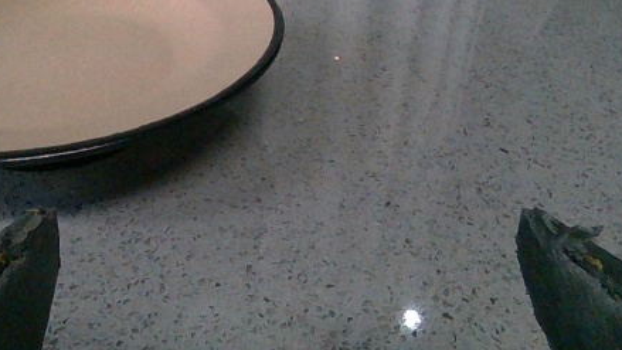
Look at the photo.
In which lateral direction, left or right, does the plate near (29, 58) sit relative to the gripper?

left

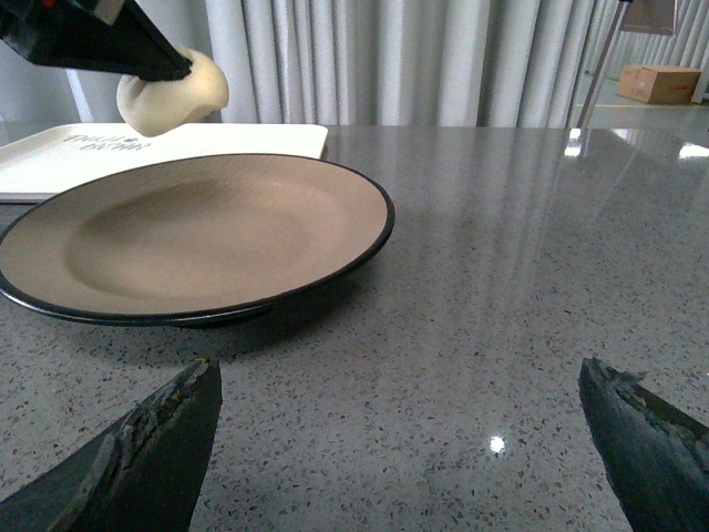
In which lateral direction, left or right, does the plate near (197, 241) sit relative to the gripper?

left

